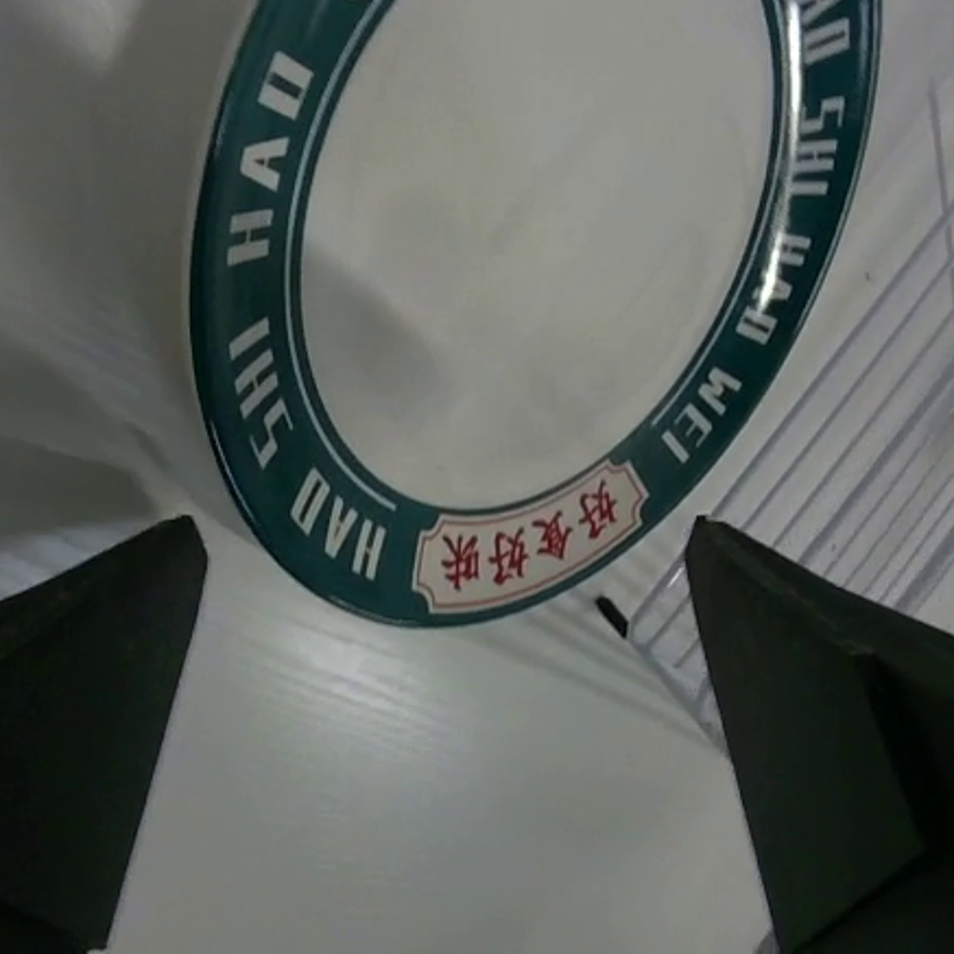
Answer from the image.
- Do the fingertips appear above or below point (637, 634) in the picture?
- above
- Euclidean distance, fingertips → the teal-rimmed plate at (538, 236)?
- ~6.6 cm
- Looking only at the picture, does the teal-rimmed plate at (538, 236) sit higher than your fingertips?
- yes
